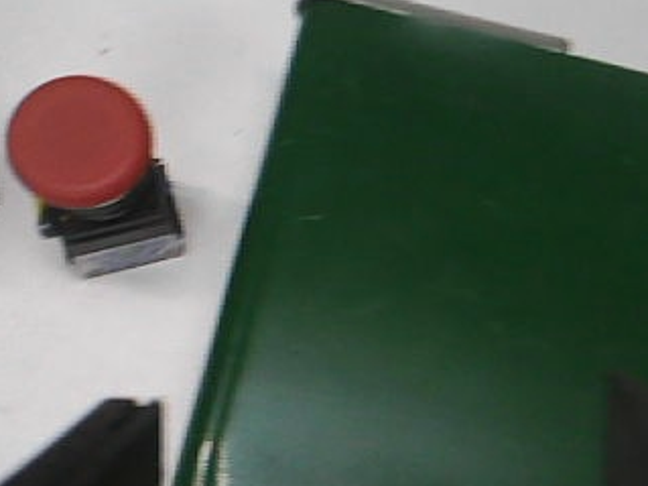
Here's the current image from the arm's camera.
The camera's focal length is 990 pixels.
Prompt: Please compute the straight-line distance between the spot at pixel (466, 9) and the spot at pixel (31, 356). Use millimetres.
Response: 196 millimetres

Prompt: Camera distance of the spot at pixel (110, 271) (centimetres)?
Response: 33.5 centimetres

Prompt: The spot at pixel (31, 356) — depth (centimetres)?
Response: 32.6 centimetres

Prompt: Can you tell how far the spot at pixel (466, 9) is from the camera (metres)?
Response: 0.369 metres

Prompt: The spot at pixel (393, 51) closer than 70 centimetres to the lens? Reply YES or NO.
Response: YES

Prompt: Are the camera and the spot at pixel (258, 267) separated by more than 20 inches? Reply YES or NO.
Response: NO

